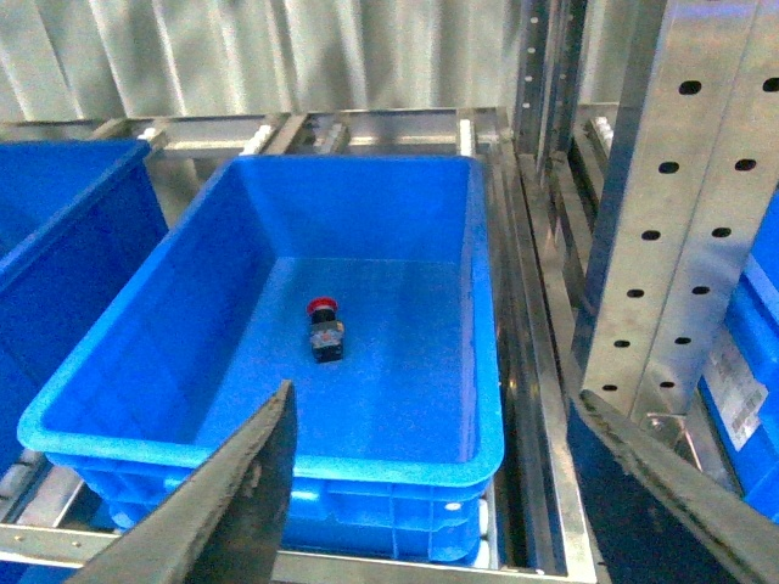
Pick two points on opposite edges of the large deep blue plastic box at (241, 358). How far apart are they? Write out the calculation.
Real span ≈ 33.3 cm
Endpoints: (68, 358), (496, 358)
Span in pixels = 496 - 68 = 428 px
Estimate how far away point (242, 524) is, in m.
0.074
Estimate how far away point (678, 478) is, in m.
0.071
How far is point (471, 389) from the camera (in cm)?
36.8
